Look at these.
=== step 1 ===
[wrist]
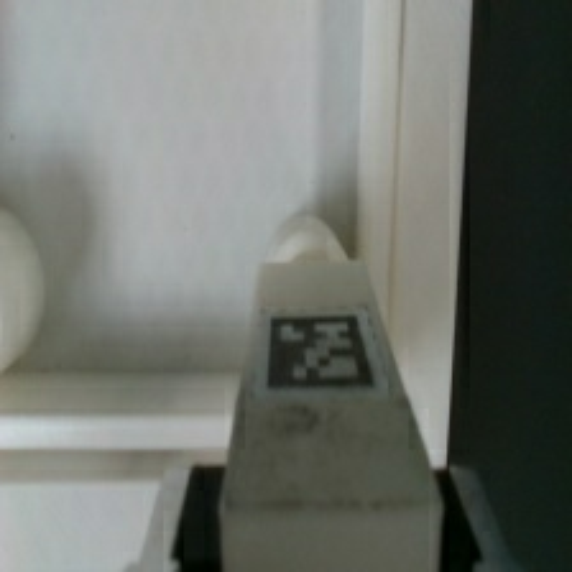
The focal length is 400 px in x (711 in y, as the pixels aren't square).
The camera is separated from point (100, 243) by 5.8 in.
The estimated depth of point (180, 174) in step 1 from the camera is 5.7 in.
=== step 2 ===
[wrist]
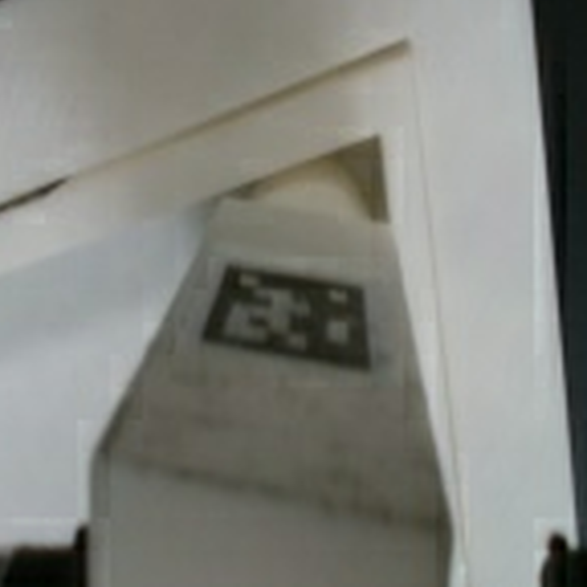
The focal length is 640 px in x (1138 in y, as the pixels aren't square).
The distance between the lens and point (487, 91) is 4.3 in.
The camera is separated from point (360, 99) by 4.4 in.
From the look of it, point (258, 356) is 2.8 in from the camera.
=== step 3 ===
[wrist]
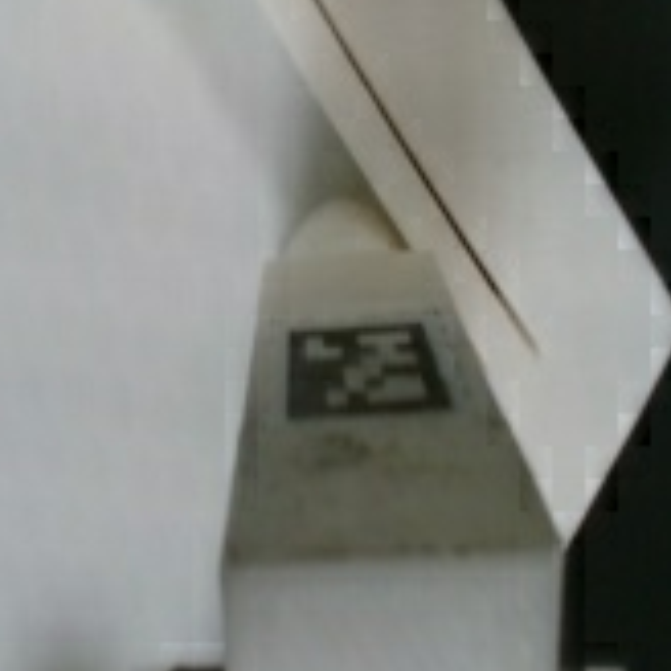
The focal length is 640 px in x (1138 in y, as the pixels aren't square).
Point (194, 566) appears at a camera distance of 5.9 in.
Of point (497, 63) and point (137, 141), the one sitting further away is point (137, 141).
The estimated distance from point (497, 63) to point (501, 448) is 2.4 in.
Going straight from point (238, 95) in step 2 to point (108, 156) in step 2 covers 1.0 in.
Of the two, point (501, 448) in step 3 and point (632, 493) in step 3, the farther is point (632, 493) in step 3.
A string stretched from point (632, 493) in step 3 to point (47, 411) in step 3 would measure 5.4 in.
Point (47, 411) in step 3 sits 5.6 in from the camera.
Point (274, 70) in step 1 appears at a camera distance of 5.6 in.
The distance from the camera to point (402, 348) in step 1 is 5.2 in.
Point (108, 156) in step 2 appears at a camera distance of 4.5 in.
